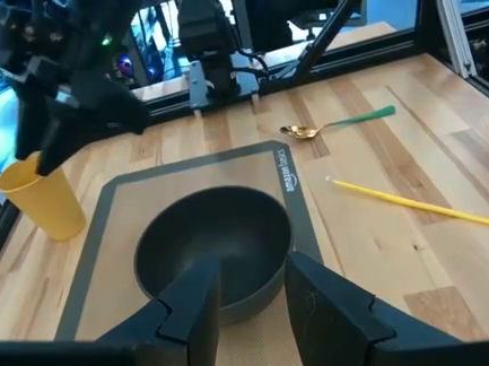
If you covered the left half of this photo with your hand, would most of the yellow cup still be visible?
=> No.
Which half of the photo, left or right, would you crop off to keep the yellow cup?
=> Right.
